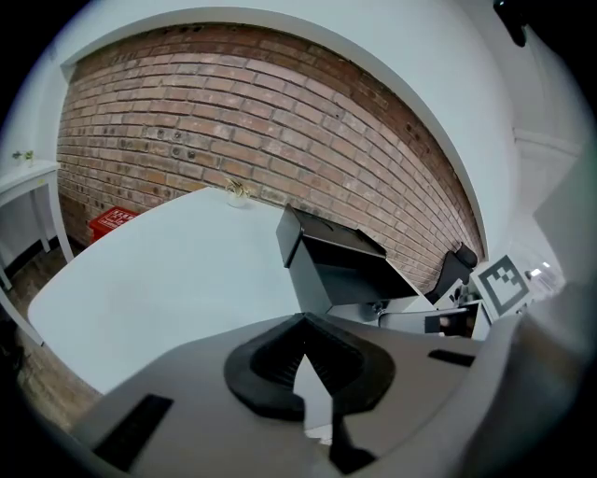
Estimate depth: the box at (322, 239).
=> 238mm.
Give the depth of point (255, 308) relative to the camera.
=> 156mm.
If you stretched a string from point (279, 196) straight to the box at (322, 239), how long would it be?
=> 374mm.
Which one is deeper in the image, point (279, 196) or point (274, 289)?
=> Point (279, 196).
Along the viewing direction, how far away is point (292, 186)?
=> 535mm.
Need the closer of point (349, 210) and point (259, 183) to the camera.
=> Point (259, 183).
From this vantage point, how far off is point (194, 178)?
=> 449mm.
